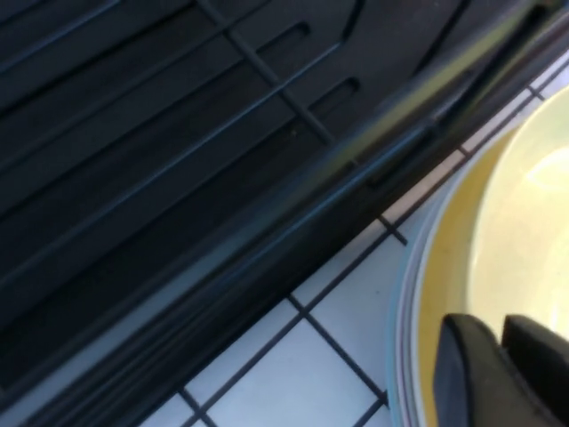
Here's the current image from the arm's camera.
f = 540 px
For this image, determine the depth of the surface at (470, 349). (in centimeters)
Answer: I'd say 10.0 centimeters.
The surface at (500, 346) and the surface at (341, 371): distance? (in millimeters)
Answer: 129 millimeters or so.
